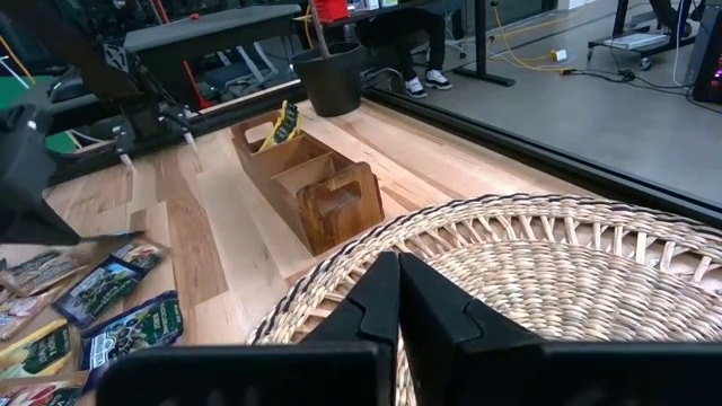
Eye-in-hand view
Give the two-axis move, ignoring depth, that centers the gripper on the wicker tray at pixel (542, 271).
Right by 4.5 inches, then down by 3.2 inches

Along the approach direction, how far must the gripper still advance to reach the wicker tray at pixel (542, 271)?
Around 5.2 inches

